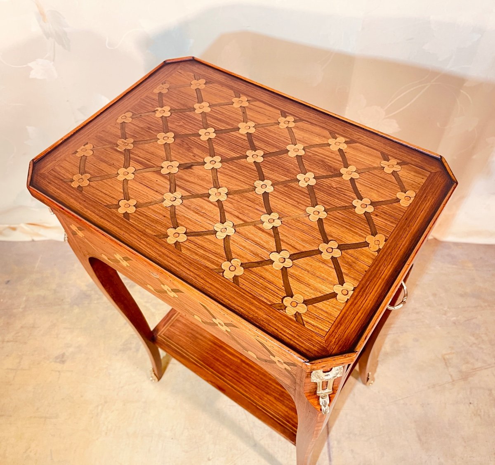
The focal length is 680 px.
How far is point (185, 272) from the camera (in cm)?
123.8
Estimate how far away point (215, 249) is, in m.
1.27
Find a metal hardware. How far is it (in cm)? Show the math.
Pixel: (329, 387)
Edges: (321, 412), (333, 366)
Apparent size = sqrt((333 - 321)^2 + (412 - 366)^2) = 48 px
True size: about 8.0 cm
Depth = focal length * true size / apparent size = 680 * 8.0 / 48 = 113.3 cm
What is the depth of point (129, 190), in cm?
135.5
